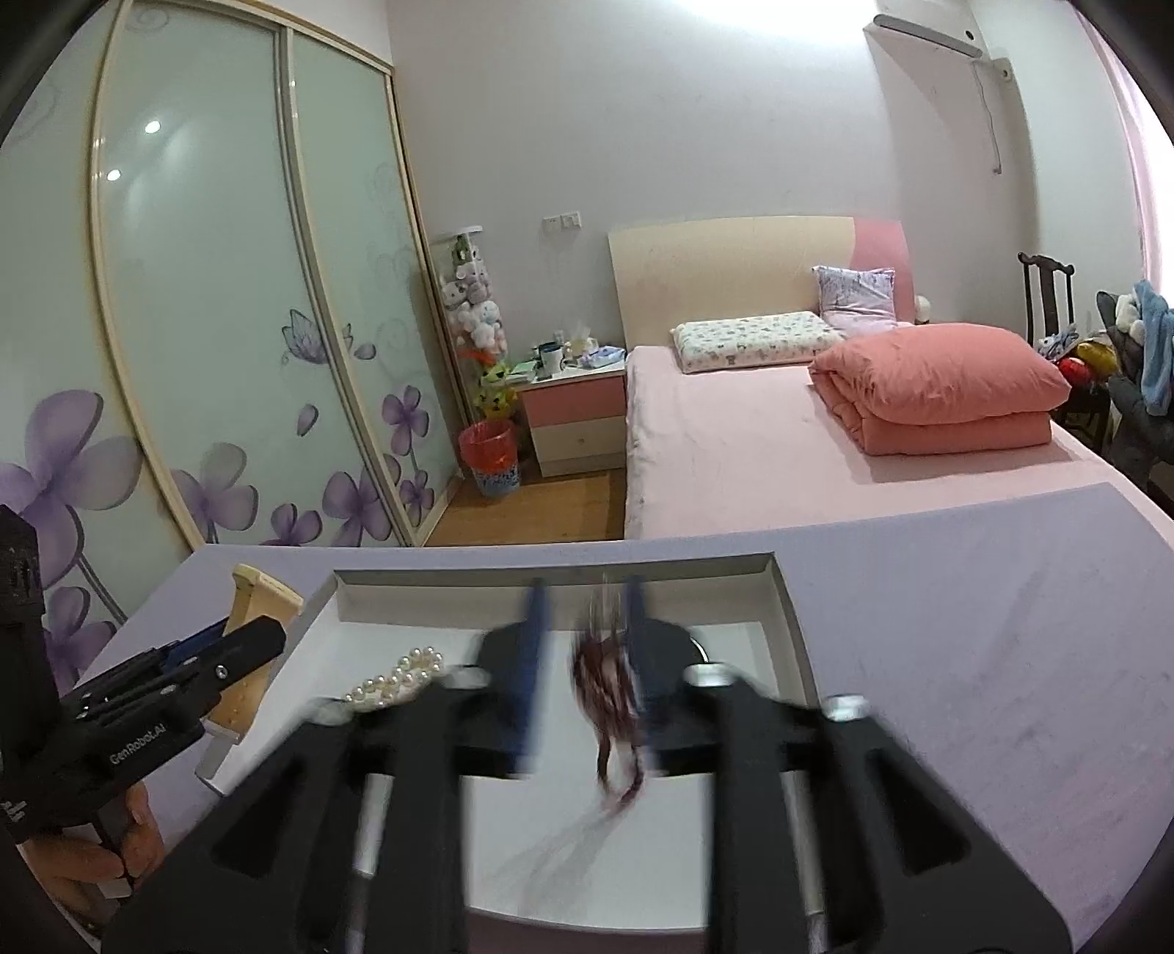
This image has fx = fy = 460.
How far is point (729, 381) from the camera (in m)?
1.49
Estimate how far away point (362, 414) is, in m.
1.44
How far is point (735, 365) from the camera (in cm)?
157.4
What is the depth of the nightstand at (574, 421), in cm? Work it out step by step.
True size ≈ 46.7 cm
Opposite edges: (568, 368), (581, 472)
Apparent size = √((581 − 568)² + (472 − 368)²) = 105 px
Distance = focal length × true size ÷ apparent size = 460 × 46.7 ÷ 105 = 204.6 cm
